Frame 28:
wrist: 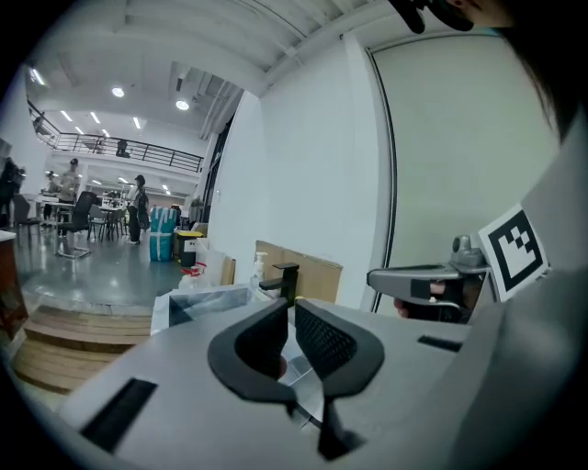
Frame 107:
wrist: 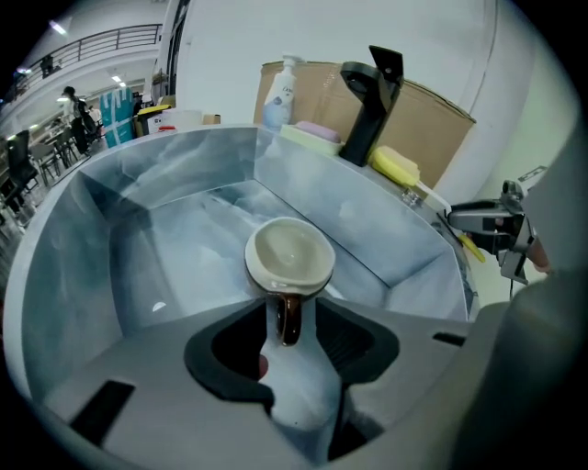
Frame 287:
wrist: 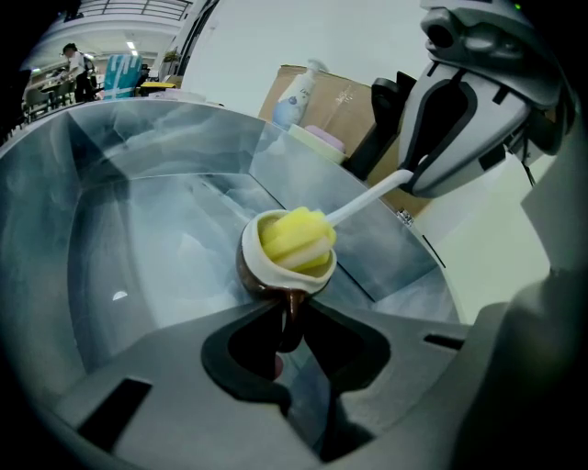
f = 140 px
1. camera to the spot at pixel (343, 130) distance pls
Roughly 11.4 inches from the viewpoint.
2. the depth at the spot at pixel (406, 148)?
It's 3.3 inches away.
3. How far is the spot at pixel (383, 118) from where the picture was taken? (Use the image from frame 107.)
6.1 inches or so.
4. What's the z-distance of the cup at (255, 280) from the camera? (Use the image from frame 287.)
It's about 4.6 inches away.
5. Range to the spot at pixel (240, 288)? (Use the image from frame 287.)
5.5 inches.
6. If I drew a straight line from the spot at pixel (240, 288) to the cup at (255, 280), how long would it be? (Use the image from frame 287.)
Looks like 1.5 inches.
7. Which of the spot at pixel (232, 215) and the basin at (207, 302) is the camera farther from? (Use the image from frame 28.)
Looks like the spot at pixel (232, 215).
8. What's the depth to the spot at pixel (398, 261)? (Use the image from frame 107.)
7.5 inches.
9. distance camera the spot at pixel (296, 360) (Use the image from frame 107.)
Estimated at 4.6 inches.
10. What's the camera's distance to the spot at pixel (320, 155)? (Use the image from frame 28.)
The depth is 24.0 inches.
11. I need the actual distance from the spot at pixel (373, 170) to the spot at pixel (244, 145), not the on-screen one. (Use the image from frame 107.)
10.8 inches
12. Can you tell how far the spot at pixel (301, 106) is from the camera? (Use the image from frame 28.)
About 30.2 inches.
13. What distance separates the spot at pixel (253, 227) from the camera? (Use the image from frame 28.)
About 39.1 inches.
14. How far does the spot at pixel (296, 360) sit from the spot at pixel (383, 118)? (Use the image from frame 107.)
My estimate is 13.7 inches.
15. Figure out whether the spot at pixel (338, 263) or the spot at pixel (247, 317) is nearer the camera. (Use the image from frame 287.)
Looks like the spot at pixel (247, 317).
